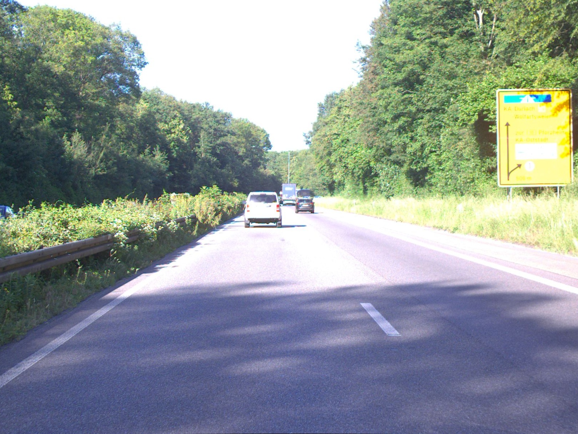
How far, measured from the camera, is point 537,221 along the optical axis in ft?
130

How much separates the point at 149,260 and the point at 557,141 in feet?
97.5

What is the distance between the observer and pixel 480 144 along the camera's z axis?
236 feet

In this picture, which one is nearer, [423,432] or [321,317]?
[423,432]

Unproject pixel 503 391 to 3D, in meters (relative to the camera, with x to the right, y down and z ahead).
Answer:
(1.71, 1.38, 9.91)

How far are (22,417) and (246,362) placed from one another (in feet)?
10.8

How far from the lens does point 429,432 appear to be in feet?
26.9

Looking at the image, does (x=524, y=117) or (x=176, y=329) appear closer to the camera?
(x=176, y=329)

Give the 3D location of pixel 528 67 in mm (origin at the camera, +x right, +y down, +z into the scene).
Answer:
(13239, -8182, 68421)

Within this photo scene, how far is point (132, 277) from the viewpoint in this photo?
22699 mm

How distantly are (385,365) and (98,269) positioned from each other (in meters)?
12.0

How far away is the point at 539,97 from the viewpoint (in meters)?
51.6

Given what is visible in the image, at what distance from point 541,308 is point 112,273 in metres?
7.81

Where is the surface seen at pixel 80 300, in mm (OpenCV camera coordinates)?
(-2848, 1124, 16909)

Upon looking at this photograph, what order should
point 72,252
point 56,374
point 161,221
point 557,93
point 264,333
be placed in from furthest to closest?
point 557,93
point 161,221
point 72,252
point 264,333
point 56,374

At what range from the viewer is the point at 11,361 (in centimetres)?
1151

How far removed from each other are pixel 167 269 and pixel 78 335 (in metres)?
12.1

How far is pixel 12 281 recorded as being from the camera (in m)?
14.9

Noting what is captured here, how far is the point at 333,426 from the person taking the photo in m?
8.32

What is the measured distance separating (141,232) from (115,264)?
5.87 meters

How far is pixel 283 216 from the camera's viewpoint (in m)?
59.7

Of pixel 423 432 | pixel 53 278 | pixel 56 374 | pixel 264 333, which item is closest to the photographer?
pixel 423 432

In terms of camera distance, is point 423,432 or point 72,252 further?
point 72,252
